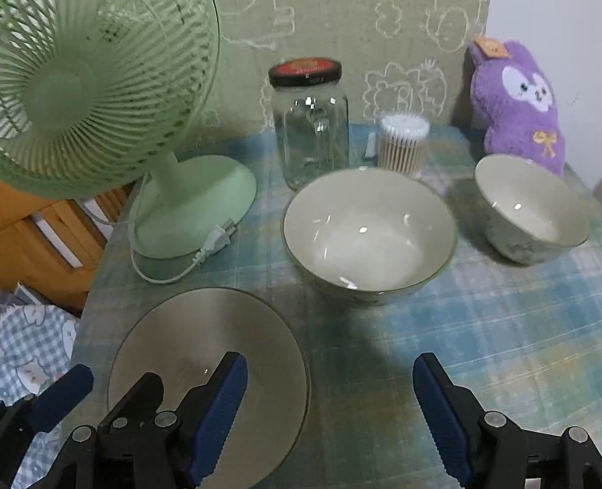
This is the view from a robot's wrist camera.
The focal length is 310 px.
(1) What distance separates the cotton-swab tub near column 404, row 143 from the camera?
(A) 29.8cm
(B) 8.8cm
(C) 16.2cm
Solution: A
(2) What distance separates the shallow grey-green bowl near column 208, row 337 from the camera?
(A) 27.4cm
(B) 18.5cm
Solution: B
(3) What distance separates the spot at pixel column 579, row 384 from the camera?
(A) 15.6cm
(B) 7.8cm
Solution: A
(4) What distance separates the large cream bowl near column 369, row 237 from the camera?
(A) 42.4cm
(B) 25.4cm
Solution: B
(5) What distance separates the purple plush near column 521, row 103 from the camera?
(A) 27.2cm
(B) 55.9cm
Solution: A
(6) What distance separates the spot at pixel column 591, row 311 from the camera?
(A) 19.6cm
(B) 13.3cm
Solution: A
